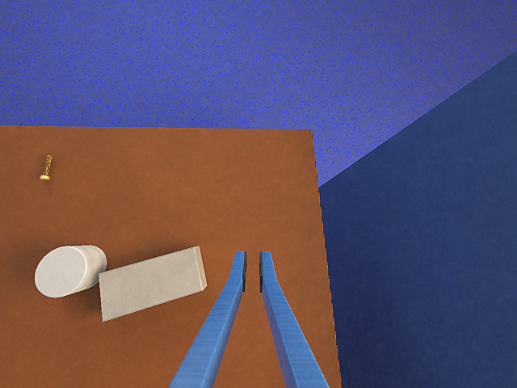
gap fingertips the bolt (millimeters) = 331
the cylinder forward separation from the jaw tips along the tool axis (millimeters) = 55
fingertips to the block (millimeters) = left 122 / down 76 / forward 57
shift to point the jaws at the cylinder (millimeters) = left 211 / down 57
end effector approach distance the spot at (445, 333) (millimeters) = 77
